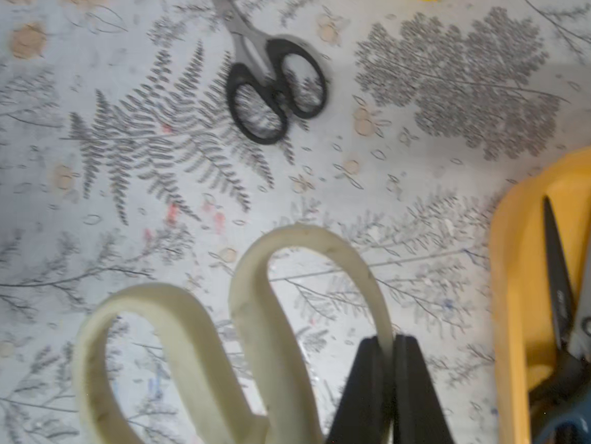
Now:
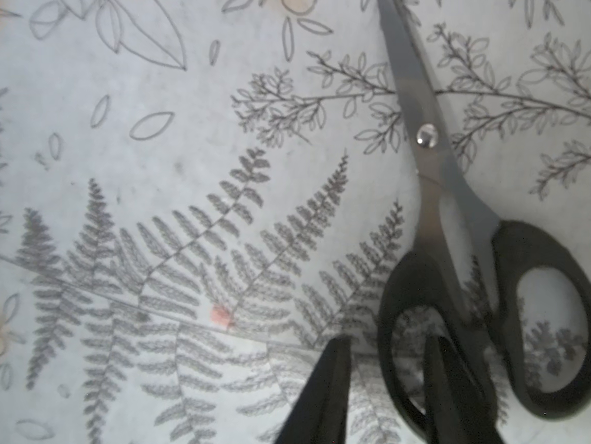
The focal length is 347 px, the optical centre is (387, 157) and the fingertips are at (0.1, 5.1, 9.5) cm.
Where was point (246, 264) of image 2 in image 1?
[171, 101]
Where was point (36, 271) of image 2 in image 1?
[79, 139]
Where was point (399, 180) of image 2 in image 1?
[224, 40]
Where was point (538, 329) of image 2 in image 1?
[306, 82]
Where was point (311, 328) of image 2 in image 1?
[207, 119]
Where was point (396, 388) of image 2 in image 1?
[244, 129]
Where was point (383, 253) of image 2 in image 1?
[227, 73]
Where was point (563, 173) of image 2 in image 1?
[289, 13]
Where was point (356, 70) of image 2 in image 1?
[194, 5]
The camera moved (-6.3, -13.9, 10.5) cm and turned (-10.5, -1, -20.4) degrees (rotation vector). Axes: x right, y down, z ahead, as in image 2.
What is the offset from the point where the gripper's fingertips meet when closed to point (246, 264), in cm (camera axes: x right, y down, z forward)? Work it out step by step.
In image 1: (171, 101)
Lens distortion: small
With the camera's turn undone = (171, 101) rotated by (10.5, 1, 20.4) degrees = (211, -42)
Disparity in y = -42 - 264 = -306 px
Pixels from centre = -42 - 157 = -199 px
Depth = (focal length * move down - pixels from centre * move ahead) / disparity = (347 * (-13.9) - (-199) * 10.5) / (-306) = (-4823.3 - (-2089.5)) / (-306) = -2733.8 / (-306) = 8.9 cm
Right of the camera ~ -3.6 cm
Down from the camera ~ 2.6 cm
Offset = (right, down, depth) - fingertips = (-3.6, 2.6, 8.9) - (0.1, 5.1, 9.5) = (-3.7, -2.5, -0.6) cm
Is that point where the fingertips would close? no
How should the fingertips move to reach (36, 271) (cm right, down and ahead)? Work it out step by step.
In image 1: (79, 139)
Lens distortion: small
With the camera's turn undone = (79, 139) rotated by (10.5, 1, 20.4) degrees = (111, -35)
Disparity in y = -35 - 271 = -306 px
Pixels from centre = -35 - 157 = -192 px
Depth = (focal length * move down - pixels from centre * move ahead) / disparity = (347 * (-13.9) - (-192) * 10.5) / (-306) = (-4823.3 - (-2016)) / (-306) = -2807.3 / (-306) = 9.2 cm
Right of the camera ~ -9.4 cm
Down from the camera ~ 2.8 cm
Offset = (right, down, depth) - fingertips = (-9.4, 2.8, 9.2) - (0.1, 5.1, 9.5) = (-9.5, -2.3, -0.3) cm
Is that point where the fingertips would close? no
